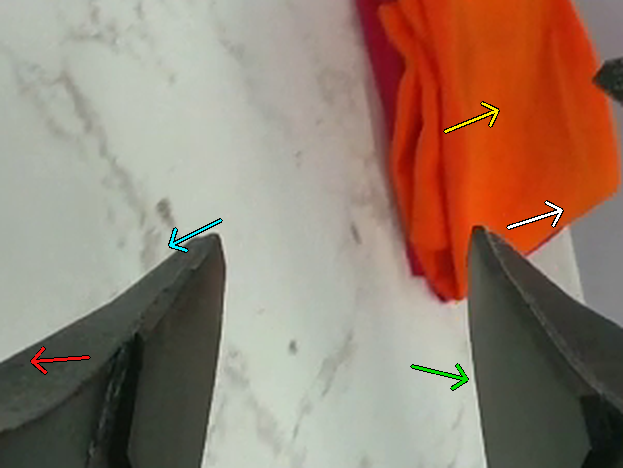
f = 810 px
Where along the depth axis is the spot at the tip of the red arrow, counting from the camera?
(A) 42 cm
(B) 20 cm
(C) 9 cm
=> C
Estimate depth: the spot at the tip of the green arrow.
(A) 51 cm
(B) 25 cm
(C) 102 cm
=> A
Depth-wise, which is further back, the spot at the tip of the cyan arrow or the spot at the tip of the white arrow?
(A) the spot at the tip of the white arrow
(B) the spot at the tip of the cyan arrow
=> A
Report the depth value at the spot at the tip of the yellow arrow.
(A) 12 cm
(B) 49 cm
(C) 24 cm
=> B
